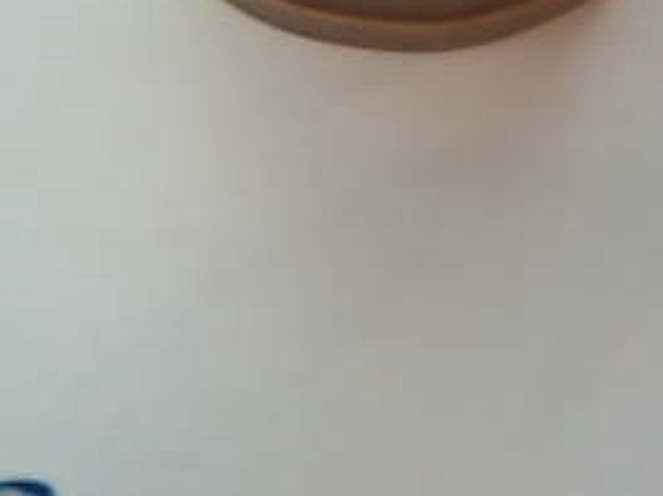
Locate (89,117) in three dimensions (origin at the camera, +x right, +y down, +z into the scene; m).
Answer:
(-0.030, -0.016, 0.141)

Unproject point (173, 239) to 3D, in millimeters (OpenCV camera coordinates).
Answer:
(-18, -1, 134)

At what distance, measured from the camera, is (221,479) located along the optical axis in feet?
0.395

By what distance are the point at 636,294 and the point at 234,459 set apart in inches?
1.89

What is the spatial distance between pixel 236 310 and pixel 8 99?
0.042 meters

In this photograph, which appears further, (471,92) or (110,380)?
(471,92)

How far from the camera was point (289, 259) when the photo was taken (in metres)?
0.133

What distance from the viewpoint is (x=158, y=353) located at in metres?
0.127

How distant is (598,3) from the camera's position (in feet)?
0.505

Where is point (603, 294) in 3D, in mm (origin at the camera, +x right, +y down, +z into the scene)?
(30, 5, 133)

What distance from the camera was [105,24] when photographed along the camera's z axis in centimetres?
14.9

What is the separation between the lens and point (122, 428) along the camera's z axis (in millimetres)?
122

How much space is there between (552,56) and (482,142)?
0.055 feet

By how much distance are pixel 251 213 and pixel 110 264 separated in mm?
18

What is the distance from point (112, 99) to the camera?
5.63 inches

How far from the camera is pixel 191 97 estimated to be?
0.143m

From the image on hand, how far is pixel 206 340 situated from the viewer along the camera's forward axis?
0.128 meters

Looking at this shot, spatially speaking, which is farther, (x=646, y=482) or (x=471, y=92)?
(x=471, y=92)
